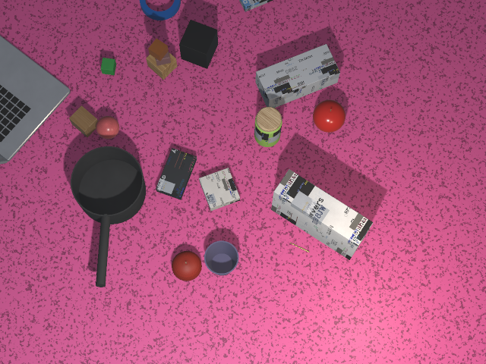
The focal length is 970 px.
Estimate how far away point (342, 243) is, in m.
2.221
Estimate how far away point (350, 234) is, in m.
2.160
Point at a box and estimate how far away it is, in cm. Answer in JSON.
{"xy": [198, 44], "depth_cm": 236.4}
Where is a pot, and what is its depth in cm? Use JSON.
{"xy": [108, 193], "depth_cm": 235.4}
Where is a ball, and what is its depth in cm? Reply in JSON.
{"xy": [107, 127], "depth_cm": 234.6}
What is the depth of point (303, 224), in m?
2.288
